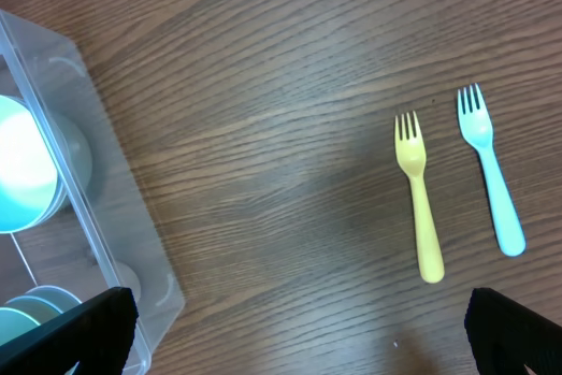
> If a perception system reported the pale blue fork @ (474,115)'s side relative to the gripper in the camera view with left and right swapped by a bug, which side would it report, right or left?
Left.
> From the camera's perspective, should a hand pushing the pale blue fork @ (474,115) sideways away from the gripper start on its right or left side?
Left.
